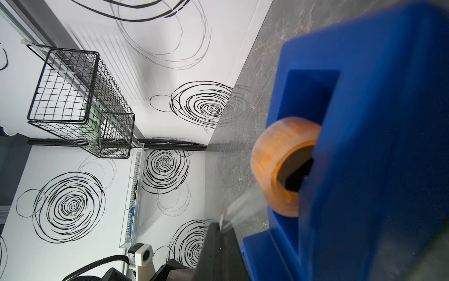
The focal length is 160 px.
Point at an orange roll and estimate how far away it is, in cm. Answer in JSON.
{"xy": [274, 165], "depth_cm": 6.6}
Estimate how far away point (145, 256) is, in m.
0.36
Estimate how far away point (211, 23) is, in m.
0.31
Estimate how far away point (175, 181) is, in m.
0.94
